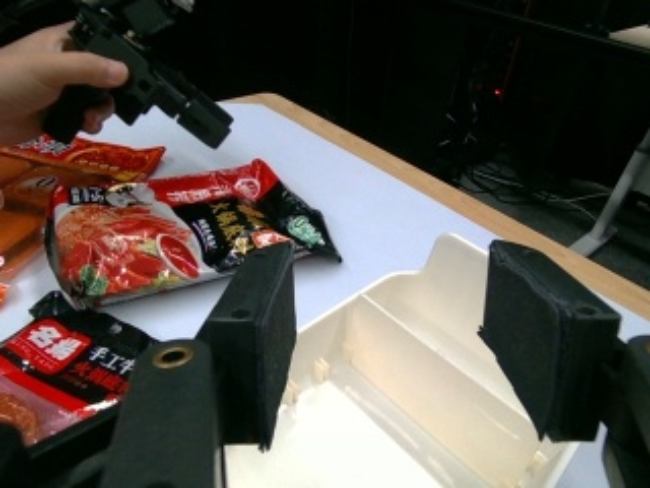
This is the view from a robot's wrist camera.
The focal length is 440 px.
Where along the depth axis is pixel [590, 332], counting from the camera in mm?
67 mm
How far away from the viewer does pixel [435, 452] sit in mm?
255 mm
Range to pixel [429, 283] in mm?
298 mm
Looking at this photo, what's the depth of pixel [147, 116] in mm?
597 mm
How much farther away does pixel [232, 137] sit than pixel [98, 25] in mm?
243 mm
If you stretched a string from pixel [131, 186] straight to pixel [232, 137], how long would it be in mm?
192 mm
